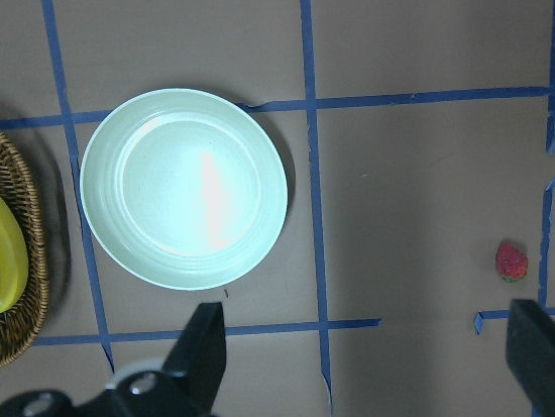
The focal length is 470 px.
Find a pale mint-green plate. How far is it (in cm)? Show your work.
Location: (185, 185)
Edges: (81, 189), (286, 189)
Apparent size = 286 - 81 = 205 px
True size ≈ 19.7 cm
Distance = focal length · true size / apparent size = 470 · 19.7 / 205 = 45.2 cm
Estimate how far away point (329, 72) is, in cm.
45.4
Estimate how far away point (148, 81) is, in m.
0.453
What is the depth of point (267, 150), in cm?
45.4
